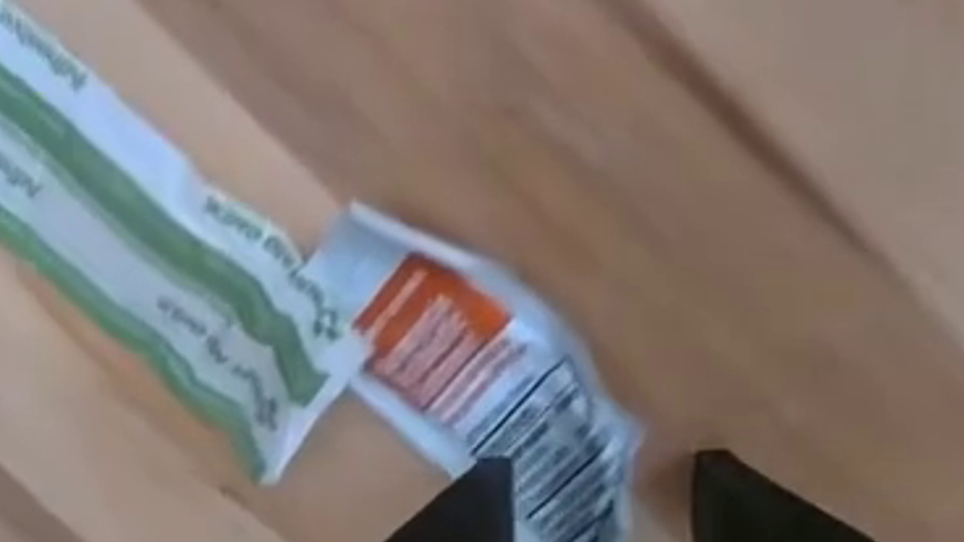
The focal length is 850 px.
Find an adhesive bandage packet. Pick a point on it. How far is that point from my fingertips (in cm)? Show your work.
Where the fingertips would meet: pixel (617, 486), depth ≈ 10.9 cm
Adhesive bandage packet: pixel (480, 380), depth ≈ 10.4 cm
Forward = object depth − fingertip depth = 10.4 − 10.9 = -0.5 cm
Right of the fingertips ≈ -1.7 cm
Down from the fingertips ≈ -1.4 cm
Straight-line distance = √(forward² + right² + down²) = √((-0.5)² + (-1.7)² + (-1.4)²) = 2.3 cm
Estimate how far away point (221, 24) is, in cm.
9.3
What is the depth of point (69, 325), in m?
0.12
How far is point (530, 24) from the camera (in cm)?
8.4
